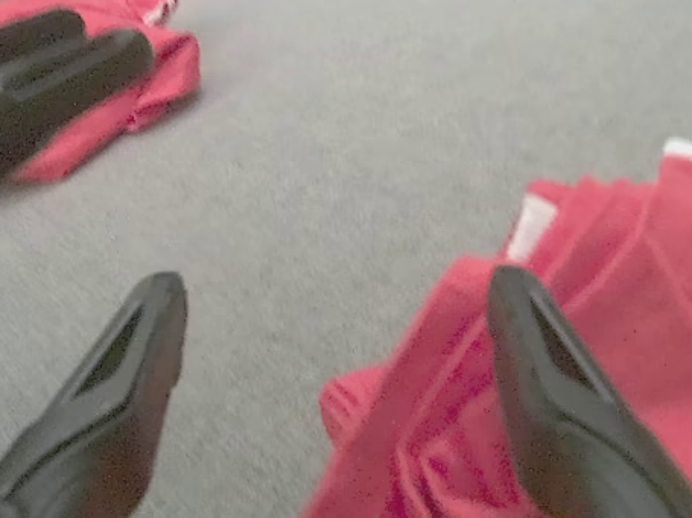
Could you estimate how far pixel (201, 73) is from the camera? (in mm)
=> I'd say 391 mm.
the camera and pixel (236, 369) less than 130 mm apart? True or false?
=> False
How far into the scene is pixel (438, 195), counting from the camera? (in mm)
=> It's roughly 259 mm from the lens.
